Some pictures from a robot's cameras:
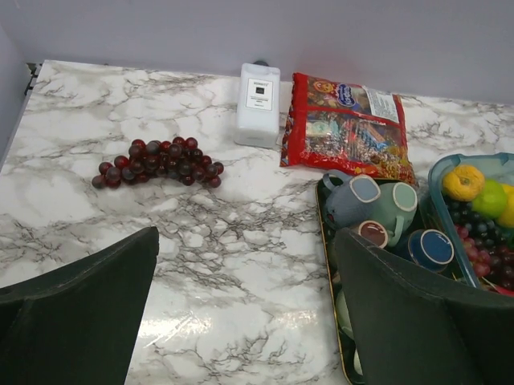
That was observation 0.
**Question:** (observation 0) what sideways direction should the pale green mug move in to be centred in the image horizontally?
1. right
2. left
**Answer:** 2. left

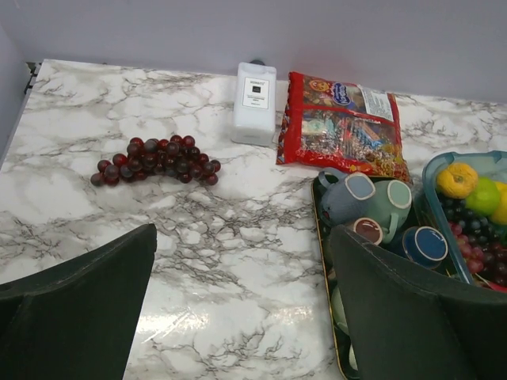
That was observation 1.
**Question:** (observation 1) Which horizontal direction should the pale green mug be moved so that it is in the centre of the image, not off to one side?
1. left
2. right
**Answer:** 1. left

